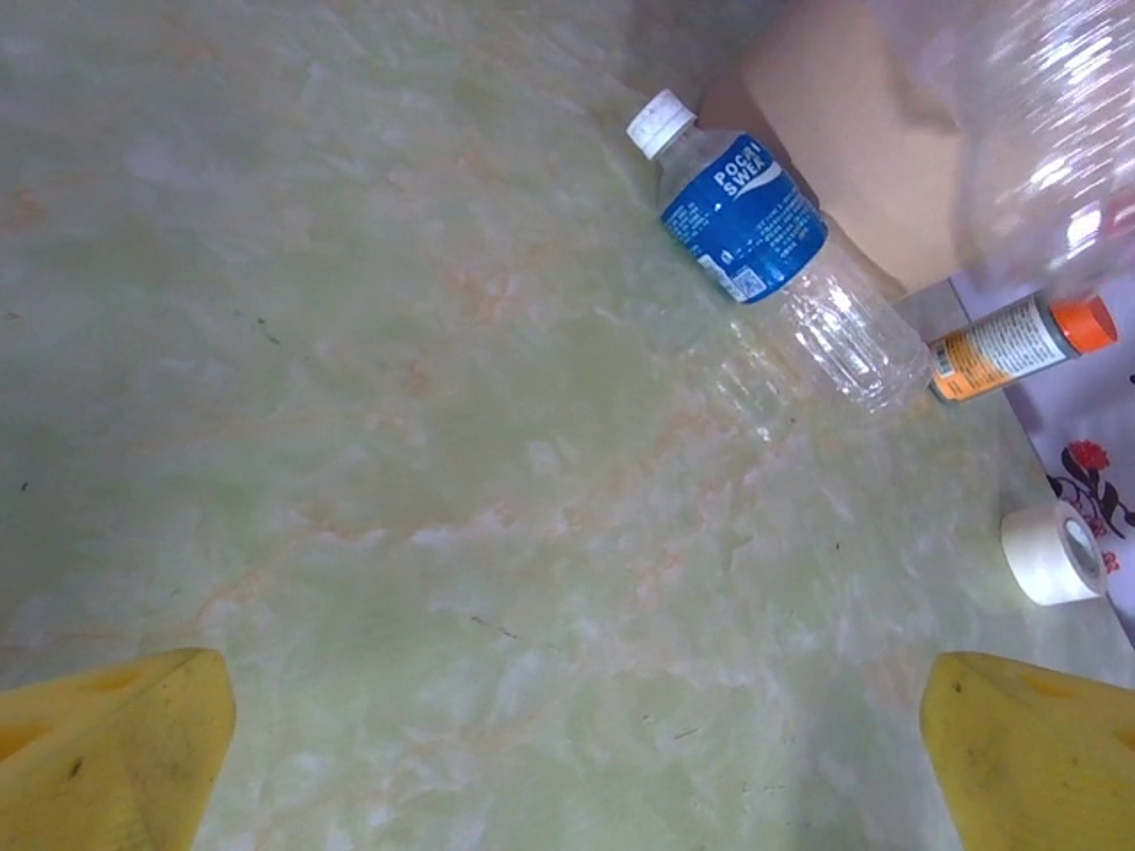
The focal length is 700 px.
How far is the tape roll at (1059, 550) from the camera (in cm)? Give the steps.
True size ≈ 6.8 cm
Edges: (1040, 504), (1065, 603)
Size in the image = sqrt((1065 - 1040)^2 + (603 - 504)^2) = 102 px
Distance = focal length * true size / size in the image = 700 * 6.8 / 102 = 46.7 cm
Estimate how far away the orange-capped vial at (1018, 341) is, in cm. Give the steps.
True size ≈ 4.9 cm
Edges: (1005, 306), (1031, 374)
Size in the image = sqrt((1031 - 1005)^2 + (374 - 306)^2) = 73 px
Distance = focal length * true size / size in the image = 700 * 4.9 / 73 = 47.0 cm
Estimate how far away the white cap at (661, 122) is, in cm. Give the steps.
True size ≈ 3.1 cm
Edges: (637, 147), (682, 102)
Size in the image = sqrt((682 - 637)^2 + (147 - 102)^2) = 64 px
Distance = focal length * true size / size in the image = 700 * 3.1 / 64 = 33.9 cm
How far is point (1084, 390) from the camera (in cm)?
60.8
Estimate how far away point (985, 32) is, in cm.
28.9
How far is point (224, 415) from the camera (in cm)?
20.5
